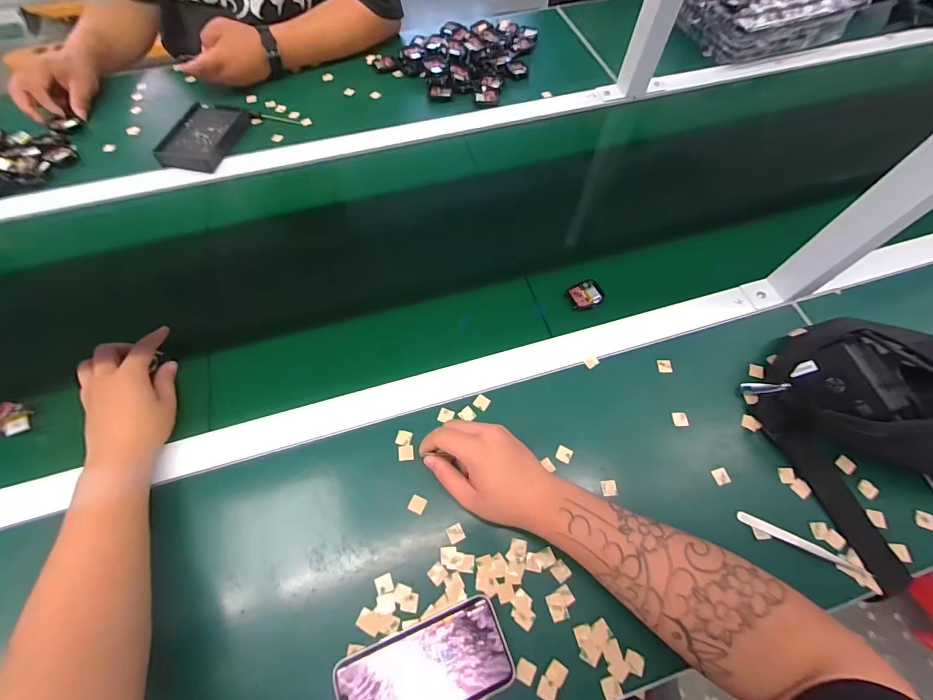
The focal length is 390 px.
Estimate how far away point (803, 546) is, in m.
0.39
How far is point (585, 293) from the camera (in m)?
0.50
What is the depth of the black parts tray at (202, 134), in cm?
63.2
